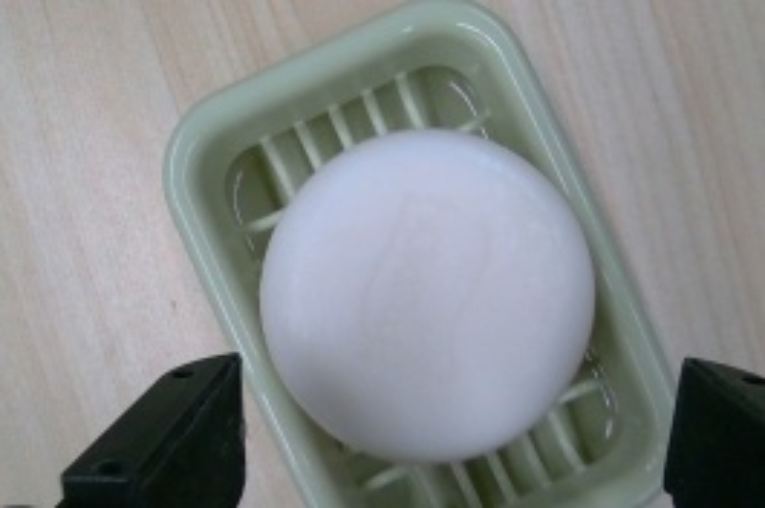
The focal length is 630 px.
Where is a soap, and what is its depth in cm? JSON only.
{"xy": [428, 295], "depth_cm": 11.5}
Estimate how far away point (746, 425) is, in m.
0.078
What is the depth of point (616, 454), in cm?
14.5
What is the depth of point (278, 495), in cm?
17.3
